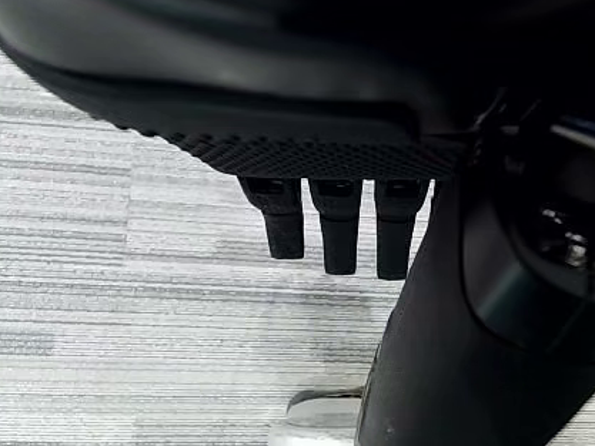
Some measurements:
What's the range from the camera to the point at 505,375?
Maybe 5.6 cm.
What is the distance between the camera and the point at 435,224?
Its depth is about 6.3 cm.
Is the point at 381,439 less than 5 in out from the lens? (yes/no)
Yes.
